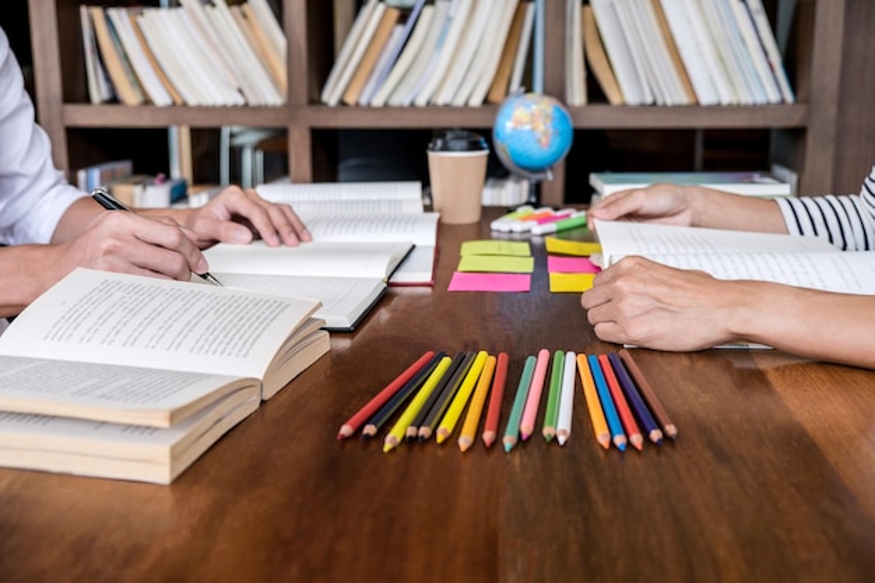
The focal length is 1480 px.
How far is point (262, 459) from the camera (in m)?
1.03
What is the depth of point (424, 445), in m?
1.05
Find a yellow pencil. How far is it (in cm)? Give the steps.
Pixel: (477, 404)
Opposite edges: (463, 450), (492, 357)
Size in the image = √((492 − 463)² + (450 − 357)²) = 97 px
Actual size ≈ 7.1 cm
Depth = focal length × actual size ÷ size in the image = 1480 × 7.1 ÷ 97 = 108.3 cm
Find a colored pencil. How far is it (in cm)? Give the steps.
Pixel: (519, 406)
Opposite edges: (506, 452), (531, 355)
Size in the image = √((531 − 506)² + (452 − 355)²) = 100 px
Actual size ≈ 7.1 cm
Depth = focal length × actual size ÷ size in the image = 1480 × 7.1 ÷ 100 = 105.1 cm
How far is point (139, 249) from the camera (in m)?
1.30
